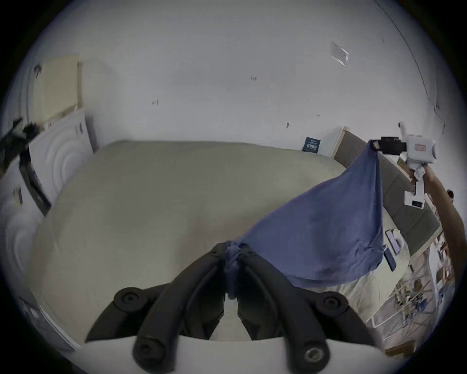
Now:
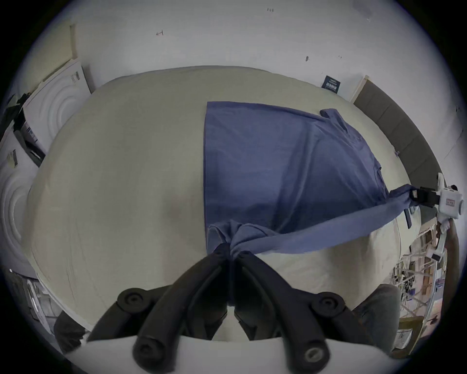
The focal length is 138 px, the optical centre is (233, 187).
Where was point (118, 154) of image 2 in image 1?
[126, 248]
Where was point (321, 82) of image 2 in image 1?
[302, 145]
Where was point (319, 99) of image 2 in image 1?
[298, 172]
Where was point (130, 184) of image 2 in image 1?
[140, 278]
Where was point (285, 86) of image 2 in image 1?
[266, 165]
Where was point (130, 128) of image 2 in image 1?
[132, 221]
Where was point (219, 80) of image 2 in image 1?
[206, 167]
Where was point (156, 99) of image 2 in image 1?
[151, 190]
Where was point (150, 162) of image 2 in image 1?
[153, 262]
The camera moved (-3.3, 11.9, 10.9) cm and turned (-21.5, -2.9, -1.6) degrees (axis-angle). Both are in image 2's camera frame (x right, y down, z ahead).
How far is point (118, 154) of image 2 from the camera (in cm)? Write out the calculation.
In image 1: (126, 248)
Lens distortion: too large to triangulate
Depth by eye ≈ 23.8 cm
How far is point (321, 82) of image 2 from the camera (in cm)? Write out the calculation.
In image 1: (302, 145)
Lens distortion: too large to triangulate
Depth by eye ≈ 73.8 cm
